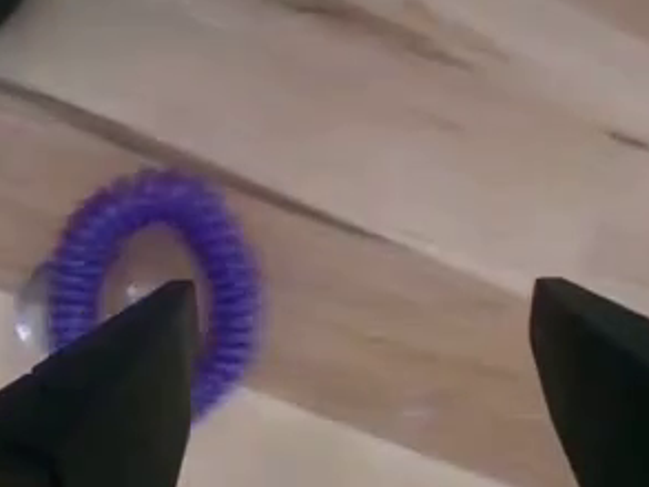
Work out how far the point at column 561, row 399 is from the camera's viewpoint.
Maybe 9.8 cm.
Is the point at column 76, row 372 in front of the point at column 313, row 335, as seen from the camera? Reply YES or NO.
YES
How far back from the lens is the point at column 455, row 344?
15.3 cm, roughly.
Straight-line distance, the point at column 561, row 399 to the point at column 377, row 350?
Around 6.0 cm, point to point.
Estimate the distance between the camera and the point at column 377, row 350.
I'd say 15.4 cm.
